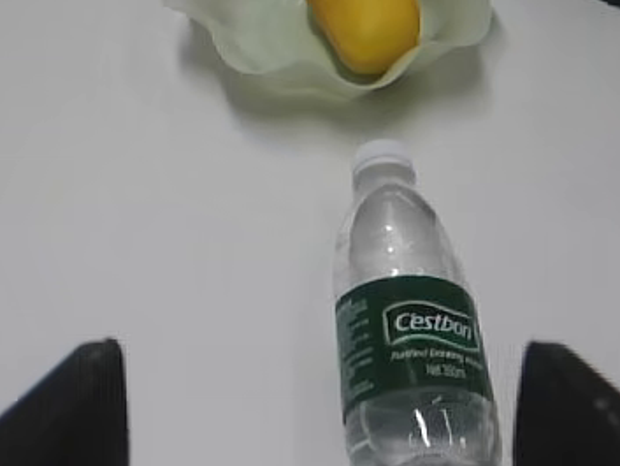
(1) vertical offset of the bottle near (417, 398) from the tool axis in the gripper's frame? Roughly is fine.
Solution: 12 centimeters down
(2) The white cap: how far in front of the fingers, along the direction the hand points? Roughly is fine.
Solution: 31 centimeters
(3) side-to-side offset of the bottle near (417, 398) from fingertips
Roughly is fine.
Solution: 4 centimeters to the right
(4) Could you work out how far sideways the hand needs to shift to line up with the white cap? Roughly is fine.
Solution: 4 centimeters to the right
